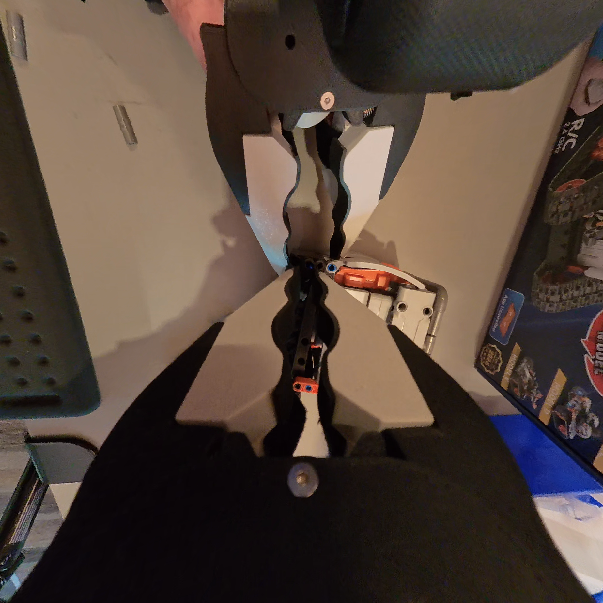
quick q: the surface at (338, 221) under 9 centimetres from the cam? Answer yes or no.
no
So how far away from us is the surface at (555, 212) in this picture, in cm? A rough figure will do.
22
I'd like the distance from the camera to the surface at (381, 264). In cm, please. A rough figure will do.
16
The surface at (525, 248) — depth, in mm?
241
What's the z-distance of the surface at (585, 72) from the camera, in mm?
200
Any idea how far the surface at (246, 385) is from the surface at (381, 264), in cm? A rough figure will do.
12
